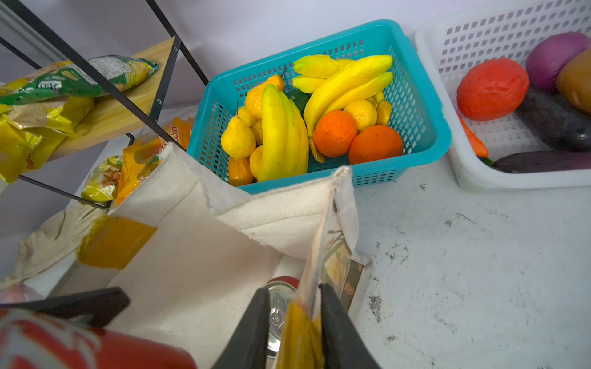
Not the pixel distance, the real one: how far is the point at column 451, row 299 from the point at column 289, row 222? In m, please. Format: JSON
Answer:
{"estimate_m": 0.242}
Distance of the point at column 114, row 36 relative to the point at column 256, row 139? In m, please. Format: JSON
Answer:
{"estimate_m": 0.448}
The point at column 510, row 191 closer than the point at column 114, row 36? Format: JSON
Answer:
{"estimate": true}
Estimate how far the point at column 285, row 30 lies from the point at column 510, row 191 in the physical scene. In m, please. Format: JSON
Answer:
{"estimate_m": 0.439}
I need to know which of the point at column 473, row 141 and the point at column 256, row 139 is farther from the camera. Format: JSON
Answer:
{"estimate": "point at column 256, row 139"}
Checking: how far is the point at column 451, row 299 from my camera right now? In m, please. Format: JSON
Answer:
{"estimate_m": 0.243}
